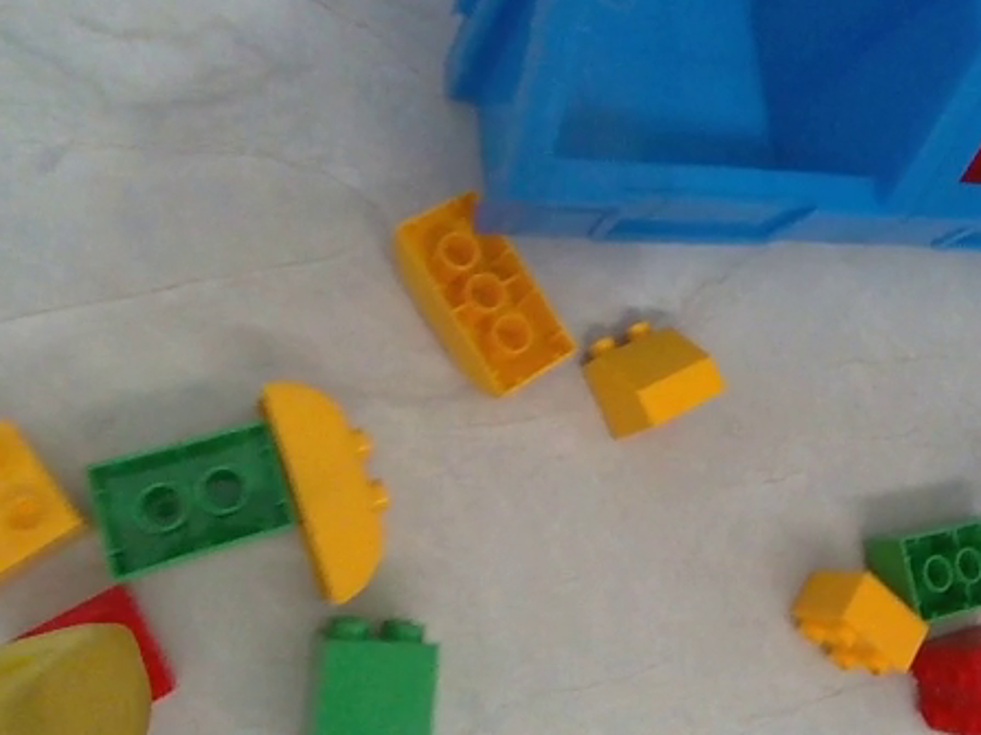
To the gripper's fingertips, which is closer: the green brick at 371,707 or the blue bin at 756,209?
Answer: green brick
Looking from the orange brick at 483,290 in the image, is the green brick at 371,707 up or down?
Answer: down
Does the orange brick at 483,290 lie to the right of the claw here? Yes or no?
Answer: no
